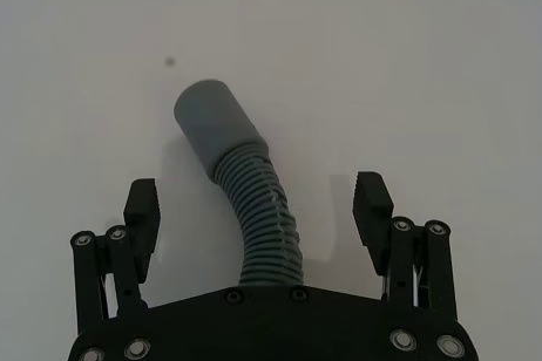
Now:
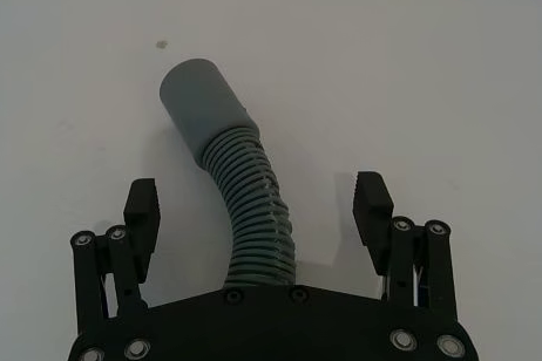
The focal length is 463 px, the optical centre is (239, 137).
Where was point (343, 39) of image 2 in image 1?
[339, 48]
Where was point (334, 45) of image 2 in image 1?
[331, 54]
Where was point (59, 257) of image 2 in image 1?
hidden
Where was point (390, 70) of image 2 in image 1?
[384, 76]
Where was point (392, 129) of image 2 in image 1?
[387, 131]
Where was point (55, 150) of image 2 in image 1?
[76, 163]
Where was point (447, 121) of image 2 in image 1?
[439, 122]
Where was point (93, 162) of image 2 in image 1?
[111, 172]
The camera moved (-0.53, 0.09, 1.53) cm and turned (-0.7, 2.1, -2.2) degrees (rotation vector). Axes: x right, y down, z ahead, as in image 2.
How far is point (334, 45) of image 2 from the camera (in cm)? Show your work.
Match in image 1: (331, 54)
Lens distortion: small
Without the rotation = (331, 54) rotated by (0.7, -2.1, 2.2) degrees = (317, 52)
Parallax in x = 317 - 334 = -17 px
Pixels from centre = 317 - 239 = 78 px
Depth = (focal length * move right - pixels from centre * move ahead) / parallax = (463 * (-0.53) - 78 * 1.53) / (-17) = (-245.39 - 119.34) / (-17) = -364.73 / (-17) = 21.5 cm
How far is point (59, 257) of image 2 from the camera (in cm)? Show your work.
Match in image 1: hidden, so can't triangulate
Depth ~ 16.5 cm
